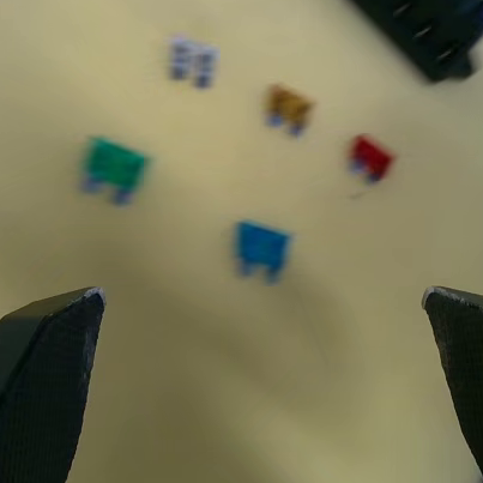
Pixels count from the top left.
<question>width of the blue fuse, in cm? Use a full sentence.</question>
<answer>A grasp on the blue fuse requires a jaw opening of about 1.9 centimetres.</answer>
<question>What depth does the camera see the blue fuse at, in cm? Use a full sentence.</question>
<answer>Looking through the camera, the blue fuse is about 16.4 centimetres away.</answer>
